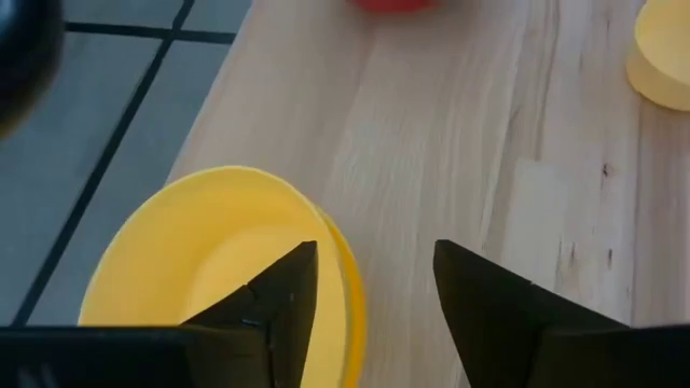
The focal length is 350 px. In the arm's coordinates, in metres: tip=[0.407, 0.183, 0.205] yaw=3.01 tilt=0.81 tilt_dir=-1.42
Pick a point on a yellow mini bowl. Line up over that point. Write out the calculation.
Yellow mini bowl: at (664, 39)
Going straight down, the gripper lands at: (409, 290)
Gap right in the picture ~ 0.239 m
Gap up in the picture ~ 0.239 m
Picture right, in the arm's axes = (cos(yaw), sin(yaw)) = (cos(3.01), sin(3.01)) = (-0.991, 0.131)
Picture up, in the arm's axes = (-sin(yaw), cos(yaw)) = (-0.131, -0.991)
Move = gap right * picture right + gap up * picture up = 0.239 * (-0.991, 0.131) + 0.239 * (-0.131, -0.991) = (-0.268, -0.206) m
New position = tip + move = (0.407, 0.183) + (-0.268, -0.206) = (0.139, -0.023) m
Distance to move = sqrt((-0.268)**2 + (-0.206)**2) = 0.338 m
Lined up before moving (within 0.02 m)? 0.338 >= 0.02, so no
